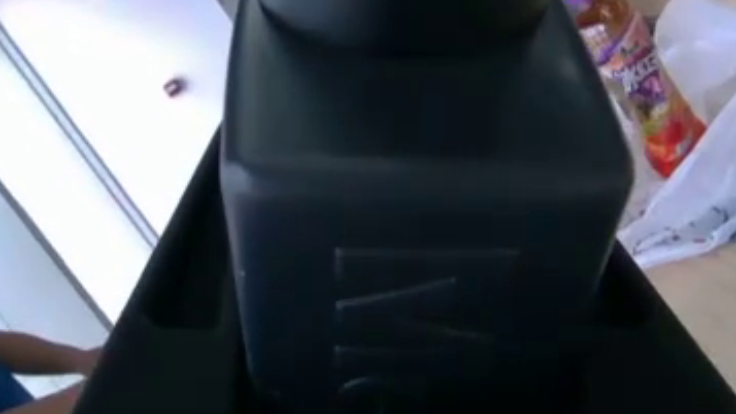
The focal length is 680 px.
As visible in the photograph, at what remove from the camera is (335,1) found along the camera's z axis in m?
0.063

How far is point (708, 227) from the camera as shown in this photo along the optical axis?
551mm

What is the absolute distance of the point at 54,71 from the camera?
322.4 cm

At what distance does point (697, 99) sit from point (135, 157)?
3.034 m

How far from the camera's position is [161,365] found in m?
0.074

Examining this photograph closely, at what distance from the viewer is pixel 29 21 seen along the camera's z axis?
3.165 meters

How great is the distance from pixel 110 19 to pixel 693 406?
3487 millimetres

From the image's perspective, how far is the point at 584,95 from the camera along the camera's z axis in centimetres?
6.4

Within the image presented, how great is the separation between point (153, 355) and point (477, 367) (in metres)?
0.035

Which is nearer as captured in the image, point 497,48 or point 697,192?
point 497,48

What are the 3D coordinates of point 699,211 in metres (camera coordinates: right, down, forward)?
(0.263, 0.002, 0.552)

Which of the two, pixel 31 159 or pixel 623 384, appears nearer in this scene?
pixel 623 384

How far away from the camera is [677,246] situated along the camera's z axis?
557mm

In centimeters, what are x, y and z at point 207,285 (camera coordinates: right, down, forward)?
(-2.1, 1.0, 8.7)

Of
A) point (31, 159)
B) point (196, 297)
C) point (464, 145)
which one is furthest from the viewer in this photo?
point (31, 159)

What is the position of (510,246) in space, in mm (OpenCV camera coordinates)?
(13, 3, 62)

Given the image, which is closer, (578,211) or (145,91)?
(578,211)

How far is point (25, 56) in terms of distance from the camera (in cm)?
319.9

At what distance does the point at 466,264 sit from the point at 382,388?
0.067 ft

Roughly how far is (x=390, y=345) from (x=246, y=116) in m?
0.028

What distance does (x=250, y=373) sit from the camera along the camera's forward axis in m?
0.075

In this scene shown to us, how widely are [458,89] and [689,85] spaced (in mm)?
711

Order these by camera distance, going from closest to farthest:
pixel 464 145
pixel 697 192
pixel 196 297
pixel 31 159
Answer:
pixel 464 145, pixel 196 297, pixel 697 192, pixel 31 159
